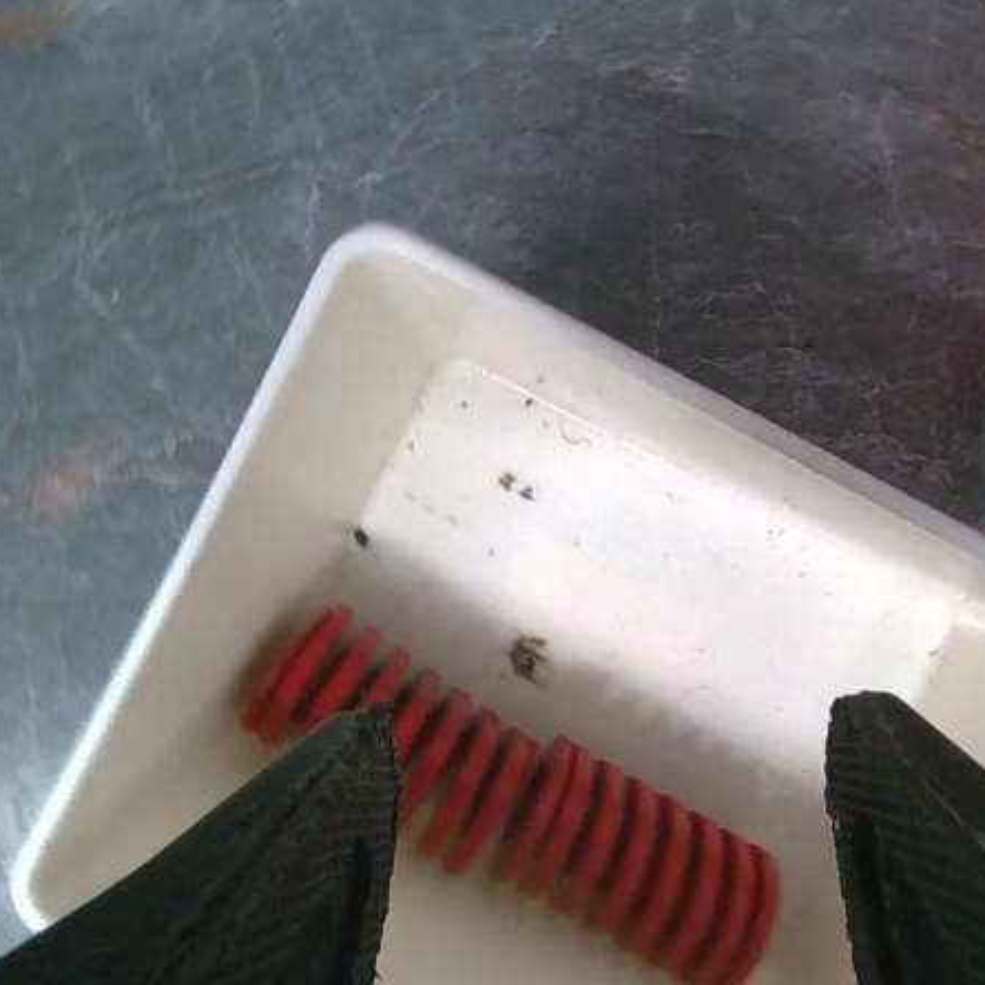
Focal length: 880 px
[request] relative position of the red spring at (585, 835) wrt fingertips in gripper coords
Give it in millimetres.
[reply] 1 right; 67 down; 45 forward
